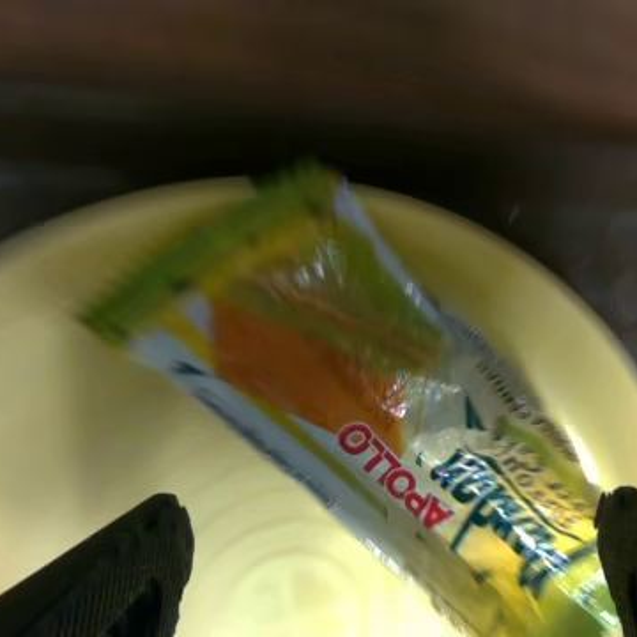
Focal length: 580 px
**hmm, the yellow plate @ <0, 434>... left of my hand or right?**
Left

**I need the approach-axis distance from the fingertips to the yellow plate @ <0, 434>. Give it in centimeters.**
1.7 centimeters

